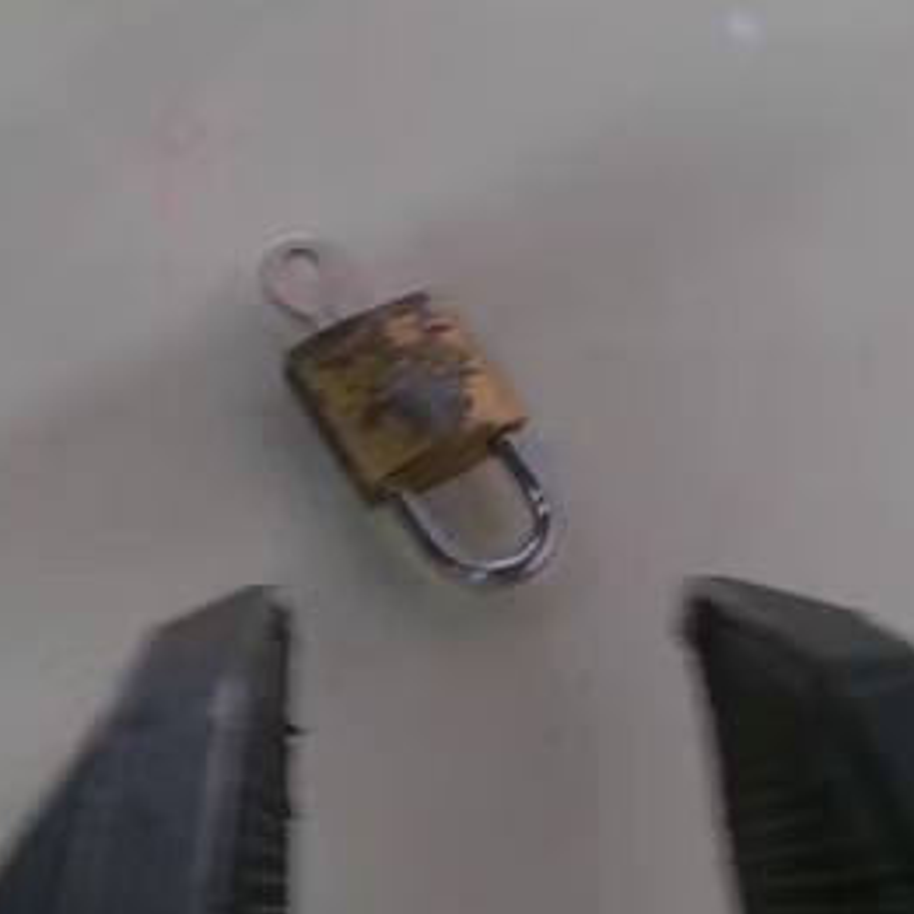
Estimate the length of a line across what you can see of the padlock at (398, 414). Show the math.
Real size ≈ 2.1 cm
Edge pixels: (336, 458), (485, 354)
Apparent size = √((485 - 336)² + (458 - 354)²) = 182 px
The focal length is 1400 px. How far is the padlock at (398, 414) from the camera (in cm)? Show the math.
Depth = focal length × real size / apparent size = 1400 × 2.1 / 182 = 16.2 cm
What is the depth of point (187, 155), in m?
0.190
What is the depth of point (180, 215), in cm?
18.6
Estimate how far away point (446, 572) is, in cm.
16.2
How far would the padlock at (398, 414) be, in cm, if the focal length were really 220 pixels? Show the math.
Depth = focal length × real size / apparent size = 220 × 2.1 / 182 = 2.5 cm
